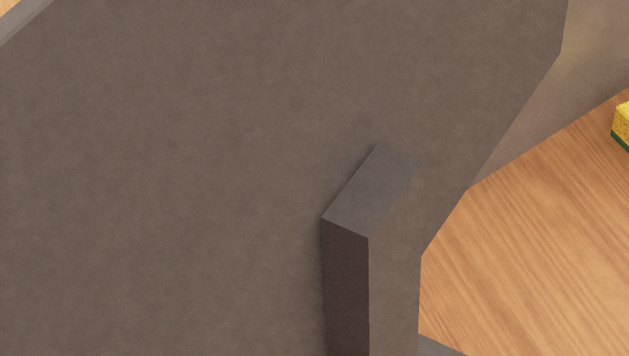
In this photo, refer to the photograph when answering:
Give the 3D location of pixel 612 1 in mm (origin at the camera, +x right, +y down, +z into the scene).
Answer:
(225, -134, 888)

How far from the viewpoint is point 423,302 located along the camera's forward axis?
0.85 metres

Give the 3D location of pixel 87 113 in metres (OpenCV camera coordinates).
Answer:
(-0.067, -0.019, 0.346)

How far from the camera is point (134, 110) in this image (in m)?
0.37

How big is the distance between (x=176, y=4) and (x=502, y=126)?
428mm

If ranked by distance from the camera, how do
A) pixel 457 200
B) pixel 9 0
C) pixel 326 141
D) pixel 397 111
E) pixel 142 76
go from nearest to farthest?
1. pixel 142 76
2. pixel 326 141
3. pixel 397 111
4. pixel 457 200
5. pixel 9 0

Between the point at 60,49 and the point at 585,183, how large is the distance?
2.160 feet

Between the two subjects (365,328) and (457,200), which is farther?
(457,200)

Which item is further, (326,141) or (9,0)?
(9,0)

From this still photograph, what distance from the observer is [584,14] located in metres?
0.87

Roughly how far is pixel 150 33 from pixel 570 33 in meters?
0.57

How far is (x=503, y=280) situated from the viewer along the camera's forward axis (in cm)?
85.7

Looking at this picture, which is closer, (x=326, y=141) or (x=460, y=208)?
(x=326, y=141)

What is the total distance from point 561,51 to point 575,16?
0.099ft

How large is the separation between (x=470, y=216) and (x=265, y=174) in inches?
17.77

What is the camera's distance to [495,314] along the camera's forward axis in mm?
837

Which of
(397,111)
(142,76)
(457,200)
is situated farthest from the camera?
(457,200)

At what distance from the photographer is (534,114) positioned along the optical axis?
915 millimetres

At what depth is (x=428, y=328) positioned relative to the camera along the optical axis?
83.1cm

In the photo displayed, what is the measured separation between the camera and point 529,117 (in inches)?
35.96

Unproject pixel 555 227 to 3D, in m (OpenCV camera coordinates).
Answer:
(0.182, 0.037, 0.889)

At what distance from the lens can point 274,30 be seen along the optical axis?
432 mm
